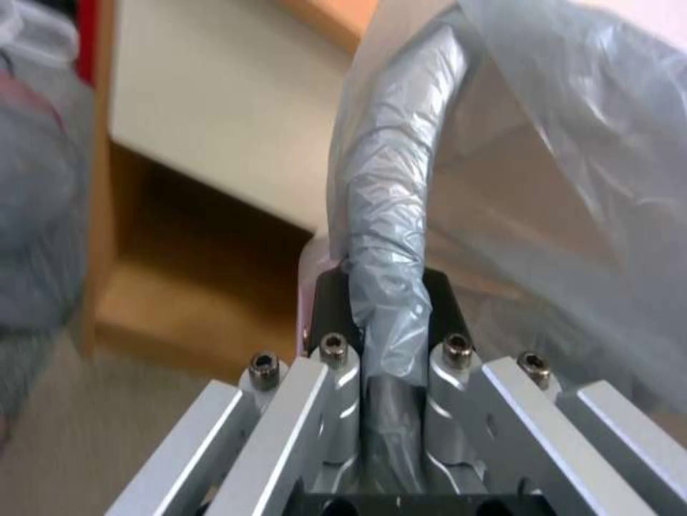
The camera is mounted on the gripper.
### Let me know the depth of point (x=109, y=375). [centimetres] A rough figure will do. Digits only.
46

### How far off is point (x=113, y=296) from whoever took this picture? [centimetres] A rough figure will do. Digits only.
45

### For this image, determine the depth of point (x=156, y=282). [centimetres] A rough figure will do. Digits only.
49

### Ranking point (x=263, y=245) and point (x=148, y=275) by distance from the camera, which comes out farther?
point (x=263, y=245)

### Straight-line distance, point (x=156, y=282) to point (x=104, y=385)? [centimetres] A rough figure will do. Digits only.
11

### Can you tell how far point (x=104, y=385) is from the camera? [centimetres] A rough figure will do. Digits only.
45

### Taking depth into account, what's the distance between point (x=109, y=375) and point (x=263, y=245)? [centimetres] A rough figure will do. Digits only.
28

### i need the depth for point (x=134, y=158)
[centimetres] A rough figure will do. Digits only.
43

